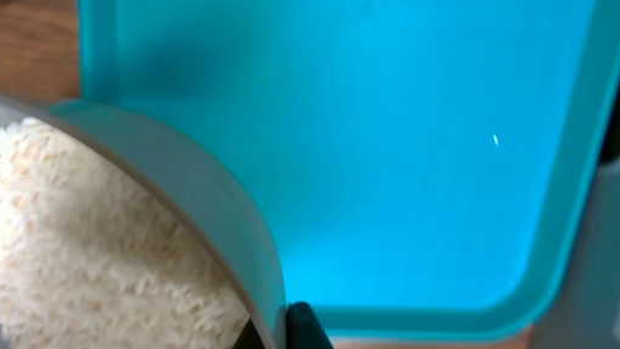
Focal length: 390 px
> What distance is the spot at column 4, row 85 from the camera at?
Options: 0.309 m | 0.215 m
0.215 m
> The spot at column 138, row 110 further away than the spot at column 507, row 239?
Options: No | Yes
No
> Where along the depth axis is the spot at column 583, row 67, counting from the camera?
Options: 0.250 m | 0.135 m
0.250 m
